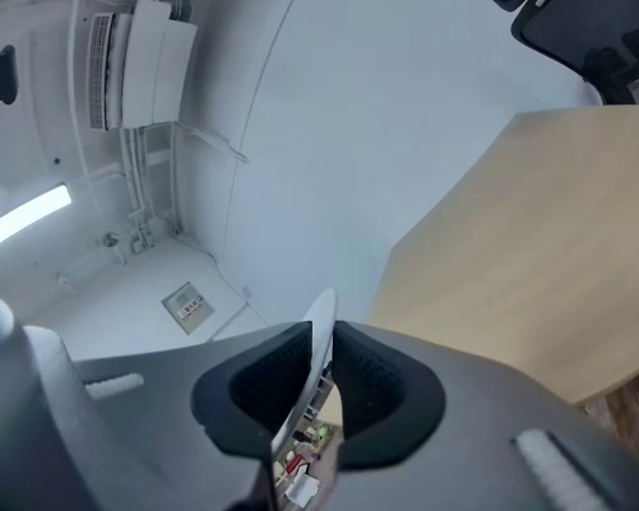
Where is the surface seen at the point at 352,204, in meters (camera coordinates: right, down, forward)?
(0.201, -0.308, 1.129)

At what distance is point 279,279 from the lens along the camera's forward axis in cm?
192.7

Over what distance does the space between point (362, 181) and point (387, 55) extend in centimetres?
67.8

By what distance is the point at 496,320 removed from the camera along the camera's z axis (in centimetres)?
25.4

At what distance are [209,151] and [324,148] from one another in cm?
119.4

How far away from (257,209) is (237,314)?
148.3 cm

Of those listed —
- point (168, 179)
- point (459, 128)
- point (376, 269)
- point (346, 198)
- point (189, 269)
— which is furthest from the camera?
point (189, 269)

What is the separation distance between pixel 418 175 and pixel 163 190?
2.653m

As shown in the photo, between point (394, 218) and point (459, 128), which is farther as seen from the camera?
point (394, 218)

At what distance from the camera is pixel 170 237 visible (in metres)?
2.381

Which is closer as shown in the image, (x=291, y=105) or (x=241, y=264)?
(x=291, y=105)

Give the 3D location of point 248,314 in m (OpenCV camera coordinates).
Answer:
(-0.921, 0.772, 2.424)

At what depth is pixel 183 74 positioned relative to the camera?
0.948 metres

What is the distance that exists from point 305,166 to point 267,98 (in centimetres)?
54.3

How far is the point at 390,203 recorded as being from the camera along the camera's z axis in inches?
39.72

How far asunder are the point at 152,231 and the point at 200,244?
681mm

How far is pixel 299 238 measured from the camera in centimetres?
150.4

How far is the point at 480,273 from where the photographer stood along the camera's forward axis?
35.7 centimetres

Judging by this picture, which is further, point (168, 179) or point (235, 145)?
point (168, 179)

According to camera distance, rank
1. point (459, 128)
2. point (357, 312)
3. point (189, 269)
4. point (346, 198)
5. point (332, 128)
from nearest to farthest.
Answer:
point (459, 128)
point (332, 128)
point (346, 198)
point (357, 312)
point (189, 269)

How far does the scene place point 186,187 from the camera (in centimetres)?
199.8

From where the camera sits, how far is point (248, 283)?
91.79 inches

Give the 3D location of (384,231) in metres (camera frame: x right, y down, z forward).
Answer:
(0.392, -0.141, 1.117)
